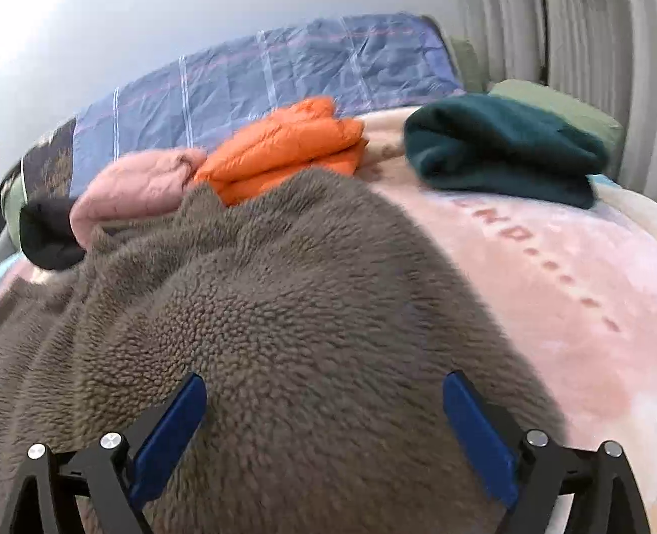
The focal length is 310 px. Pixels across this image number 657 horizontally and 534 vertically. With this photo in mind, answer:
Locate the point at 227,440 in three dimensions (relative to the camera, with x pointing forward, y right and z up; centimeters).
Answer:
(10.2, -3.9, -6.7)

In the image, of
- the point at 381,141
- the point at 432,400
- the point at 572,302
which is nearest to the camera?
the point at 432,400

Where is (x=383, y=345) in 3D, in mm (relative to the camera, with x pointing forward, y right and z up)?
(128, 24, -33)

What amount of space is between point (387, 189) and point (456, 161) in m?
0.086

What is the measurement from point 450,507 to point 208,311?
0.147m

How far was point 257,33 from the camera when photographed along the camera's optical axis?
2.883 ft

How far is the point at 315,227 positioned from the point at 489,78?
1349 mm

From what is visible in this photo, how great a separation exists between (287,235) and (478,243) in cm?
14.6

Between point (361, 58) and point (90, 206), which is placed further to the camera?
point (361, 58)

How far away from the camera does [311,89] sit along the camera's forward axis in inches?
35.90

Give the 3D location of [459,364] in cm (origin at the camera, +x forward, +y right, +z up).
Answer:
(11.7, 5.5, -4.0)

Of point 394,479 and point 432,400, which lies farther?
point 432,400

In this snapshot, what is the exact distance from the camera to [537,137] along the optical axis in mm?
242

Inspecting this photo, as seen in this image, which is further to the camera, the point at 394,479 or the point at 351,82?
the point at 351,82

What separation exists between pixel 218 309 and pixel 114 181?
36.3 cm

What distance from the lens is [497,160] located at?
0.279 metres

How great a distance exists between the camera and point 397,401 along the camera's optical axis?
109 millimetres

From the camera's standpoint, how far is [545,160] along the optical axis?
24.9 centimetres

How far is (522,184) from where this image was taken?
0.882 ft

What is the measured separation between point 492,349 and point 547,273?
10.6 centimetres

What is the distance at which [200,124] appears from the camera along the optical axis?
0.917 m

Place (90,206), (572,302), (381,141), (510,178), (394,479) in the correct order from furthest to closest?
(381,141) > (90,206) > (510,178) > (572,302) > (394,479)

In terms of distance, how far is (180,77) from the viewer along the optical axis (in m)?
0.894
